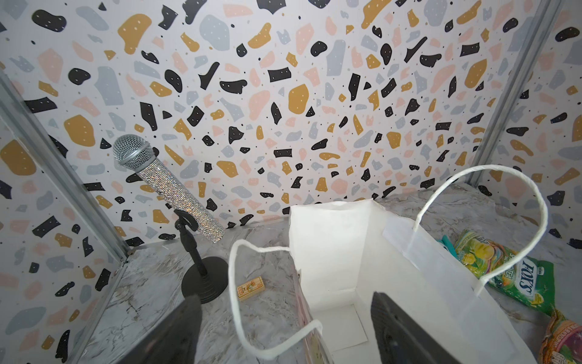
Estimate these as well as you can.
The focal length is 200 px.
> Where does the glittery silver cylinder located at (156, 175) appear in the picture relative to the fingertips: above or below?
Above
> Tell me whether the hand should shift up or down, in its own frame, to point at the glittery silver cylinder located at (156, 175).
Down
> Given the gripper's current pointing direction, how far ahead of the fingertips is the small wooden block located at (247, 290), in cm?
~25.8 cm
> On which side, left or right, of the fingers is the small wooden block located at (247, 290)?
Left
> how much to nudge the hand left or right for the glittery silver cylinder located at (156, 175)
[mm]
Left: 210 mm
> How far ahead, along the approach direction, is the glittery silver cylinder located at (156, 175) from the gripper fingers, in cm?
~25.0 cm
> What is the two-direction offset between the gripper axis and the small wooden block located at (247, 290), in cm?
Left: 8.6 cm / down: 30.1 cm
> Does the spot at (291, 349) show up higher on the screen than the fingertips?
No
